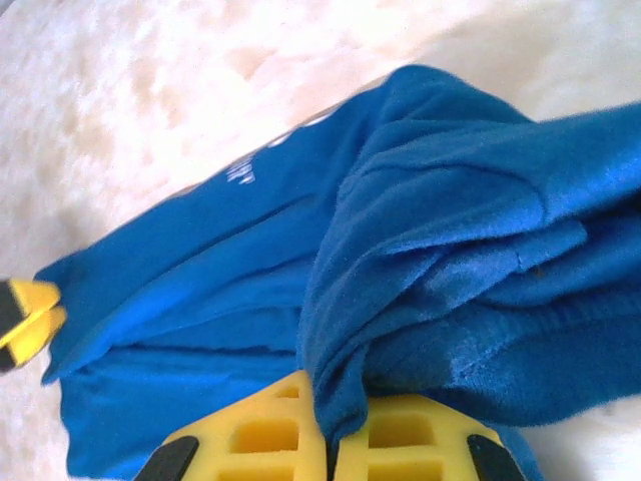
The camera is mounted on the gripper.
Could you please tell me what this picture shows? A yellow gripper at the bottom edge is pinching a fold of crumpled blue fabric over a pale, mottled surface, with another yellow and black tip visible at the left edge.
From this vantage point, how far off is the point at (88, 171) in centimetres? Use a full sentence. The camera sees the point at (88, 171) at a depth of 39.9 cm.
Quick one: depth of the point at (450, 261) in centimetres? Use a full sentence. The point at (450, 261) sits 8.3 cm from the camera.
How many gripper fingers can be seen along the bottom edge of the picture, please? There are two gripper fingers along the bottom edge.
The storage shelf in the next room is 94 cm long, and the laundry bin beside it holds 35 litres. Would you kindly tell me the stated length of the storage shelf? The storage shelf is 94 cm long.
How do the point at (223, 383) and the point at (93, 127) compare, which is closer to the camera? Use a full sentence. Of the point at (93, 127) and the point at (223, 383), the one nearer the lens is the point at (223, 383).
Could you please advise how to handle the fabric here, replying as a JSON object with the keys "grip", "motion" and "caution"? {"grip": "pinch a fold firmly but gently", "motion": "lift slowly, then spread it out to smooth the creases", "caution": "avoid tugging hard, which could stretch the fabric"}
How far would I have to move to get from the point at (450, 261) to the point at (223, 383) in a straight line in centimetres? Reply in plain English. Straight-line distance, the point at (450, 261) to the point at (223, 383): 24.0 cm.
